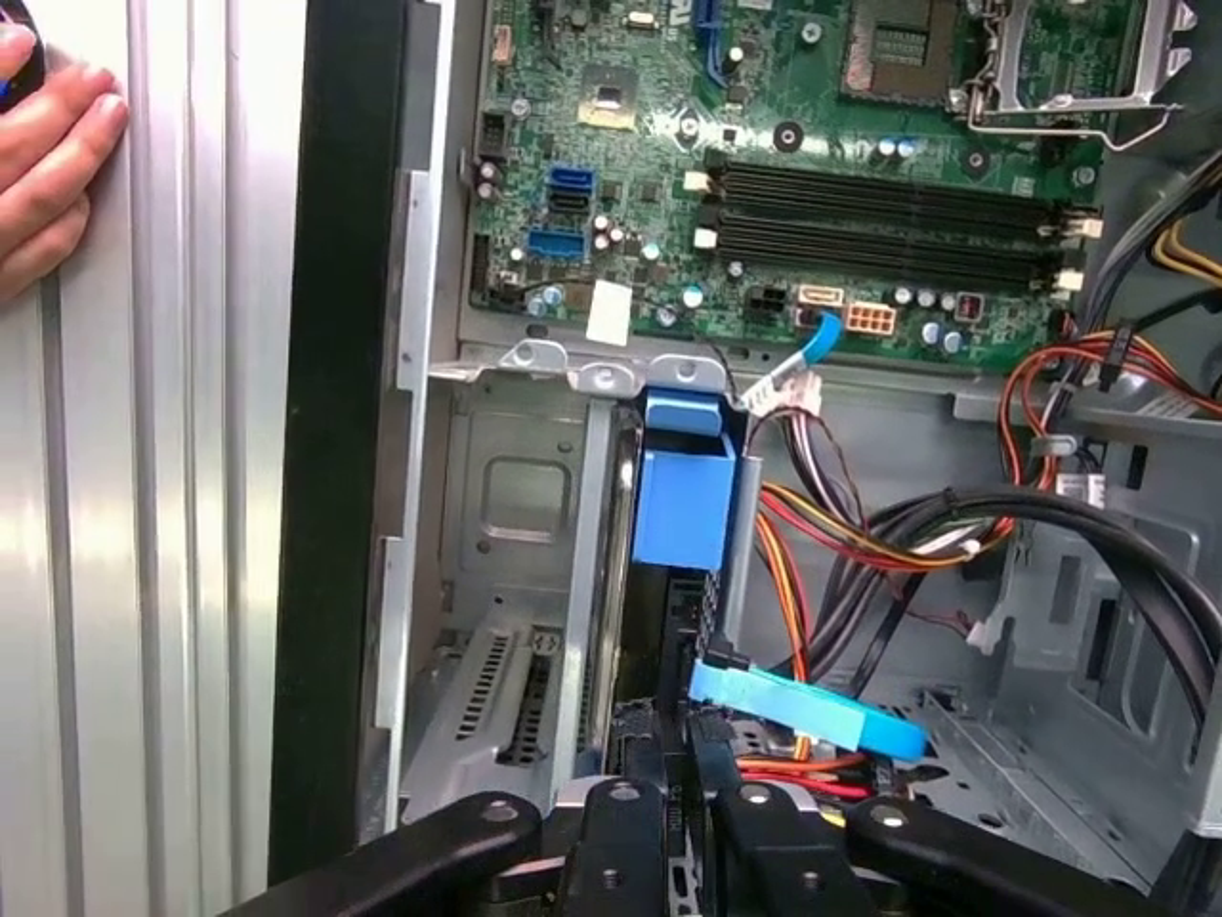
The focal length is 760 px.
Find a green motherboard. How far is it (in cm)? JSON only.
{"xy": [760, 163], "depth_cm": 30.1}
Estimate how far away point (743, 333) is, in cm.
31.0
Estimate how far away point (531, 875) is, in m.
0.103
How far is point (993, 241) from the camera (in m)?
0.303
